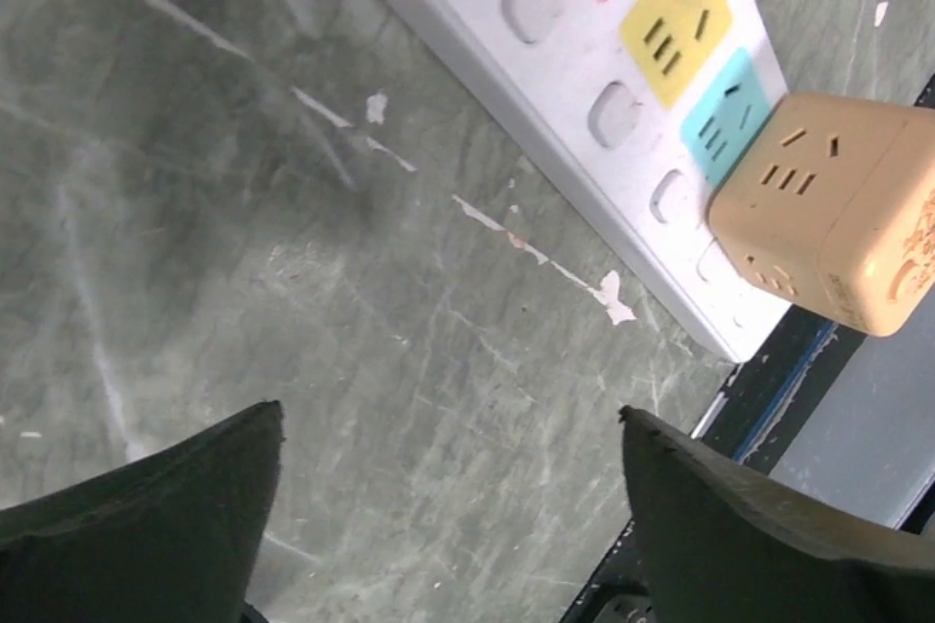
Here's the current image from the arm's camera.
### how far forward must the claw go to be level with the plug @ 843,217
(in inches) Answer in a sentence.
In the pointing direction, the distance still to close between the jaws and the plug @ 843,217 is 2.5 inches.

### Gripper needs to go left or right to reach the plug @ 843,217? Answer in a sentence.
To line up with the plug @ 843,217, the gripper must shift right.

